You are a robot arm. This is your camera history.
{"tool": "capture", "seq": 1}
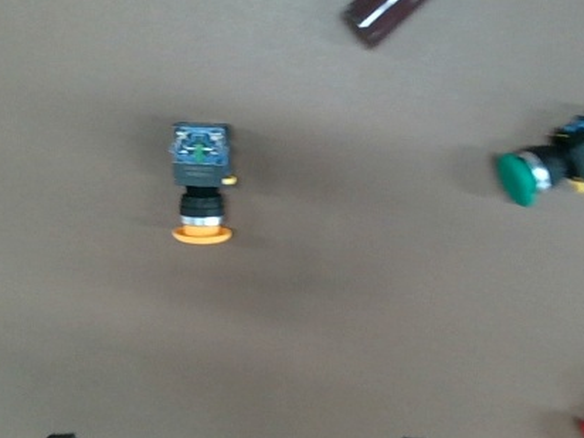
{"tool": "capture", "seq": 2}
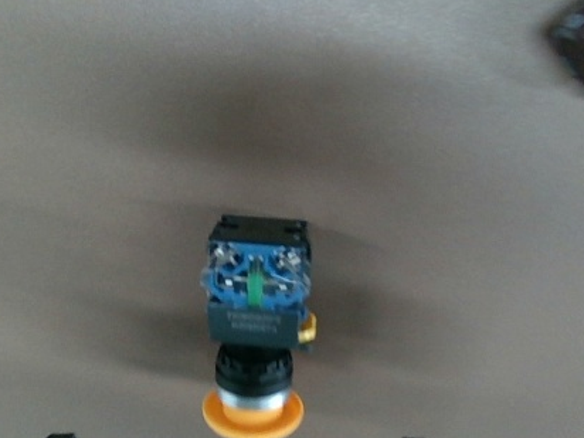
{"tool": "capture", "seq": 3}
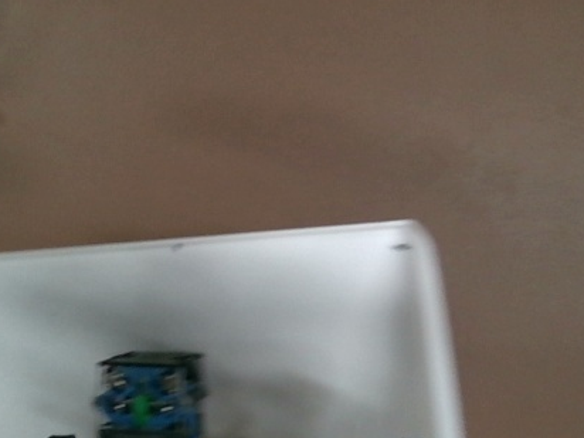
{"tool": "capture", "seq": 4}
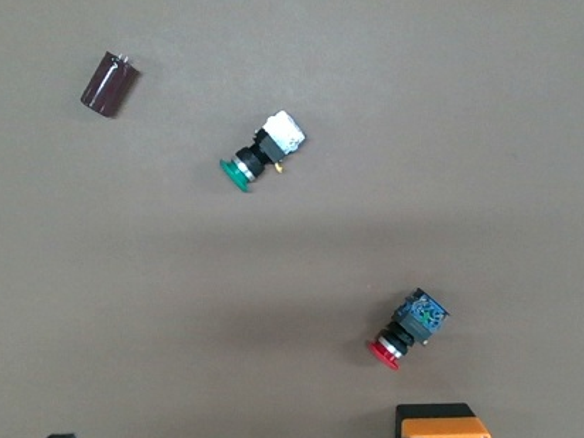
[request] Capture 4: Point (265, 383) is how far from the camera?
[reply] approx. 55.8 cm
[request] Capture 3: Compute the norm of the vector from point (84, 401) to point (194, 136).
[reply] approx. 24.8 cm
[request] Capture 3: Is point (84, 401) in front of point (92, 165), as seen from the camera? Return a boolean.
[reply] true
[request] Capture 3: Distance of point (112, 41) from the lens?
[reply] approx. 45.1 cm
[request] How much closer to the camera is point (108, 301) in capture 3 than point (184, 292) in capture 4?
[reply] 30.6 cm
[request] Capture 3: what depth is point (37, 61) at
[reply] approx. 45.8 cm
